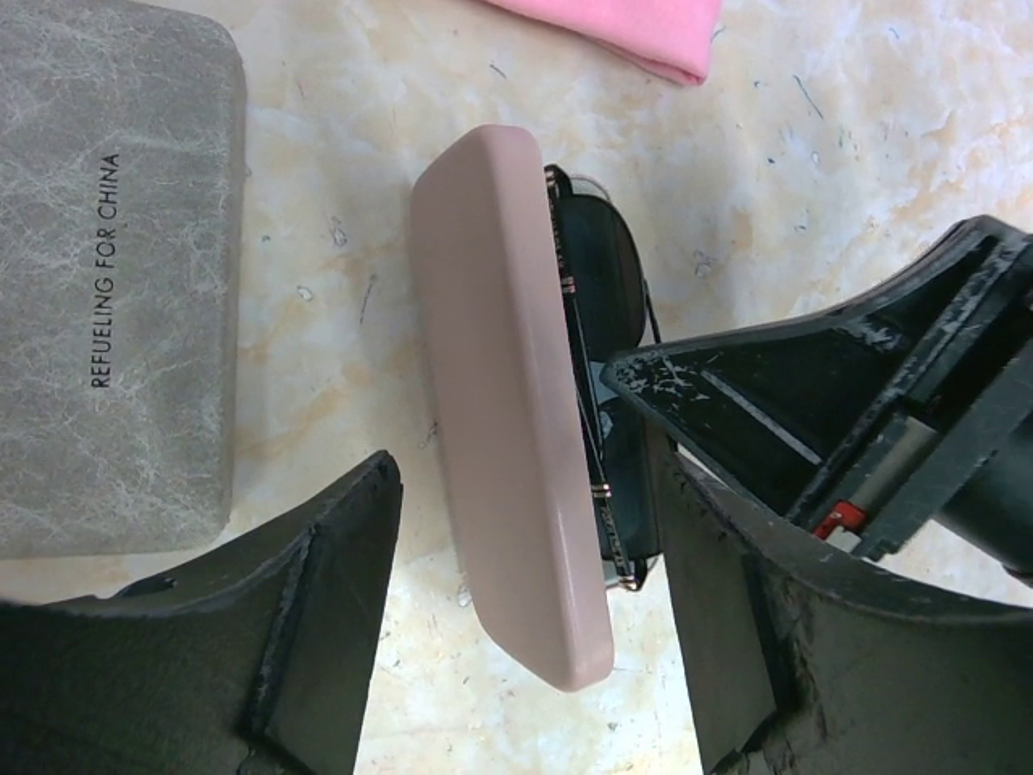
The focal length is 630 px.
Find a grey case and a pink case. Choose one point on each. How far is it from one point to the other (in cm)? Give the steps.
Grey case: at (120, 92), depth ≈ 17.7 cm
Pink case: at (481, 249), depth ≈ 17.5 cm
Gap in the image plane ≈ 11.3 cm
Depth gap = 17.7 - 17.5 = 0.2 cm
Total distance = sqrt(gap in the image plane^2 + depth gap^2) = sqrt(11.3^2 + 0.2^2) = 11.3 cm
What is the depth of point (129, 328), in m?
0.18
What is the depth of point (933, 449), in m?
0.16
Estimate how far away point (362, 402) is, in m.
0.23
